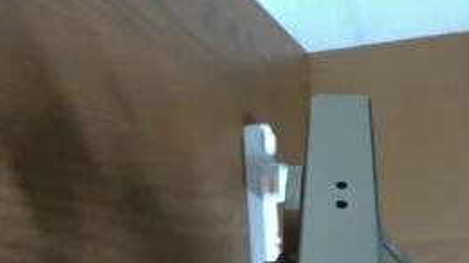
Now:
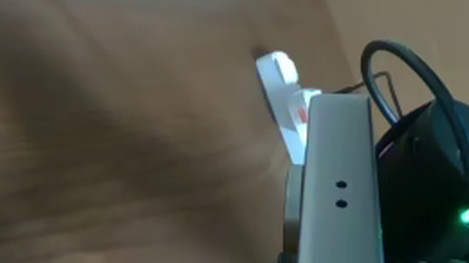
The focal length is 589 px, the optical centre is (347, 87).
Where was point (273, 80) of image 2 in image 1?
[254, 147]
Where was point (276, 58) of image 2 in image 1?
[263, 129]
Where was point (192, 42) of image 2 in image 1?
[201, 93]
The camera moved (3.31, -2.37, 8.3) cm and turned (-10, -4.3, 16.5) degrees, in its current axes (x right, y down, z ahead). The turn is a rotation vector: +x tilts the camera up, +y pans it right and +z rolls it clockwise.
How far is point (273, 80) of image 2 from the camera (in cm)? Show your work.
Match in image 1: (254, 147)
Lens distortion: small
Without the rotation = (254, 147) rotated by (10, 4.3, -16.5) degrees = (305, 63)
Shift in x = 305 − 273 = 32 px
Pixels from centre = 305 − 347 = -42 px
Depth = (focal length × move right − pixels from centre × move ahead) ÷ shift = (589 × 3.31 − (-42) × 8.3) ÷ 32 = (1949.59 − (-348.6)) ÷ 32 = 2298.19 ÷ 32 = 71.8 cm
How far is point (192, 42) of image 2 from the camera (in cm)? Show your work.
Match in image 1: (201, 93)
Lens distortion: small
Without the rotation = (201, 93) rotated by (10, 4.3, -16.5) degrees = (239, 26)
Shift in x = 239 − 192 = 47 px
Pixels from centre = 239 − 347 = -108 px
Depth = (focal length × move right − pixels from centre × move ahead) ÷ shift = (589 × 3.31 − (-108) × 8.3) ÷ 47 = (1949.59 − (-896.4)) ÷ 47 = 2845.99 ÷ 47 = 60.6 cm
